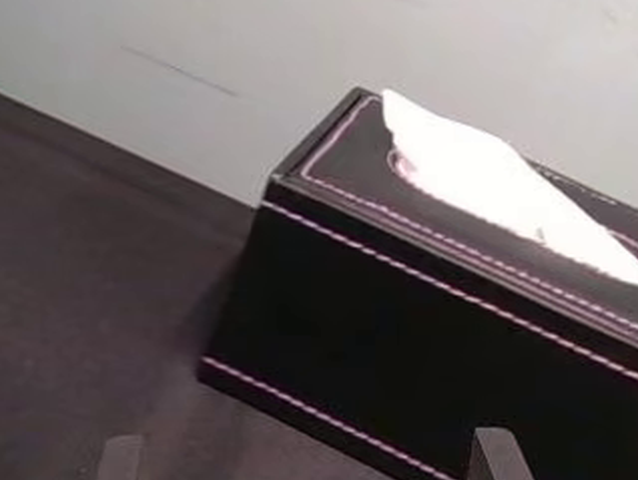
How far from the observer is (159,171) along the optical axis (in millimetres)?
437

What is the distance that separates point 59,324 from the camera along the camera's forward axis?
30.8 centimetres

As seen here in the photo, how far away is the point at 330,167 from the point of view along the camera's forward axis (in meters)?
0.286

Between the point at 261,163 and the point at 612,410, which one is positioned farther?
the point at 261,163

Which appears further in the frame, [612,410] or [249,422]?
[249,422]

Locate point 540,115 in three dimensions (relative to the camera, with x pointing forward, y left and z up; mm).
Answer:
(631, -172, 97)

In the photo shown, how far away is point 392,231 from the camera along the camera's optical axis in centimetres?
26.2

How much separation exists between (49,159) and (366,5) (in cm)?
32.0

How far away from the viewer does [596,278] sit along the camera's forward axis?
0.286 meters

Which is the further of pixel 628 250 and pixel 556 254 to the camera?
pixel 628 250

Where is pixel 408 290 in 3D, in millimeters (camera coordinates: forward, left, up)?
(268, -29, -17)

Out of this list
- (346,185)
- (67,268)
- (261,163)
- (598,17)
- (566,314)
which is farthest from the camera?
(261,163)

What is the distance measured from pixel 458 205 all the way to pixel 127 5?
486 millimetres

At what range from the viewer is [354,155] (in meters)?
0.302

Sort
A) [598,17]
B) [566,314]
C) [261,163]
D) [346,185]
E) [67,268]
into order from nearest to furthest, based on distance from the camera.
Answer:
1. [566,314]
2. [346,185]
3. [67,268]
4. [598,17]
5. [261,163]

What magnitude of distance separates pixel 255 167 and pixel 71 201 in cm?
34.0

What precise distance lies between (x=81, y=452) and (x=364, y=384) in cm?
10.2

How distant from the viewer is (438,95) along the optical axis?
0.645 metres

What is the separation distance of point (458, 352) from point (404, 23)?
16.27 inches

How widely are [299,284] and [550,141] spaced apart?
41.5cm

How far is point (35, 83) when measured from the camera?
0.740 metres

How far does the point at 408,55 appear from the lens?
0.638 m

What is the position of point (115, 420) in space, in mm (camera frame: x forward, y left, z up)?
(278, 73, -65)
